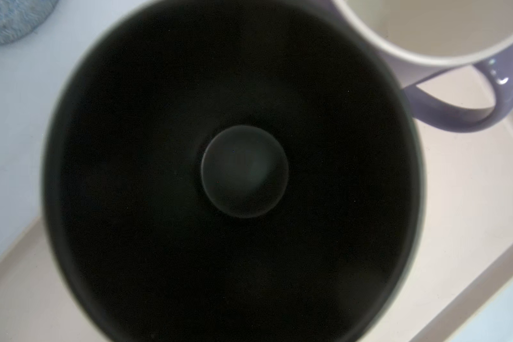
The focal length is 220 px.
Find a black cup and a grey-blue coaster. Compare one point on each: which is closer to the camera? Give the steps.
Black cup: pixel (245, 223), depth ≈ 14.6 cm
Grey-blue coaster: pixel (10, 26), depth ≈ 12.5 cm
Comparison: 12.5 < 14.6
Closer to the camera: grey-blue coaster
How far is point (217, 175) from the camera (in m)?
0.144
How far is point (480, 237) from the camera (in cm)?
17.1
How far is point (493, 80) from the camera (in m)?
0.081
